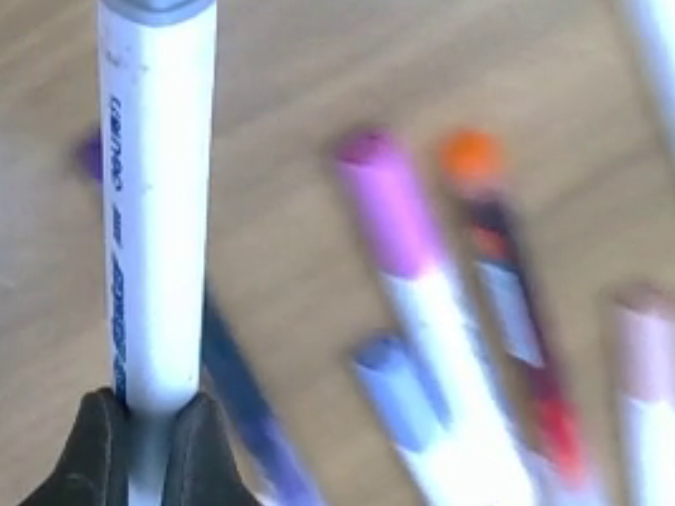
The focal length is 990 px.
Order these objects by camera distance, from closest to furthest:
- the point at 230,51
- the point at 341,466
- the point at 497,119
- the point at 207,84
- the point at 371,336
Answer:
the point at 207,84, the point at 230,51, the point at 497,119, the point at 371,336, the point at 341,466

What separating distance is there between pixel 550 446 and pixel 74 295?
129 mm

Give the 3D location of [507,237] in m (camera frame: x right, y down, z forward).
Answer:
(0.034, -0.003, 0.209)

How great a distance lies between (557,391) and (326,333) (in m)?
0.061

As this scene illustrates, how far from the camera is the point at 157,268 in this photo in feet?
0.392

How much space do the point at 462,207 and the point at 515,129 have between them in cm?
1.9

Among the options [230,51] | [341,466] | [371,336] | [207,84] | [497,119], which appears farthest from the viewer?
[341,466]

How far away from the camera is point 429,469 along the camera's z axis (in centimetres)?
24.1

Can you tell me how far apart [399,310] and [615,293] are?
0.179 ft

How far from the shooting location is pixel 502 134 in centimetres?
20.5

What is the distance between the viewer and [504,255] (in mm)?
211

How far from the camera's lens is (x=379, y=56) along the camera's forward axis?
186mm

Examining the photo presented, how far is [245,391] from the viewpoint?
209mm

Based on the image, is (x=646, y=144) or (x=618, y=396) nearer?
(x=646, y=144)

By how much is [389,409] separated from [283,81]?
0.274 feet

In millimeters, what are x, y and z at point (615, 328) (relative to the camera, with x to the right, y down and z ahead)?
(65, 18, 244)

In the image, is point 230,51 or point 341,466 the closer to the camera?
point 230,51

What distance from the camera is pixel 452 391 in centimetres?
22.8

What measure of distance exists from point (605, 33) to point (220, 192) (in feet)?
0.263

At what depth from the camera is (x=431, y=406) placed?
0.757 feet

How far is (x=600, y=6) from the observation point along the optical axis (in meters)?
0.196

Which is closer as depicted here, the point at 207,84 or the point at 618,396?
the point at 207,84

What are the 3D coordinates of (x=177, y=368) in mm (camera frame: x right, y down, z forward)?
(-22, 16, 131)
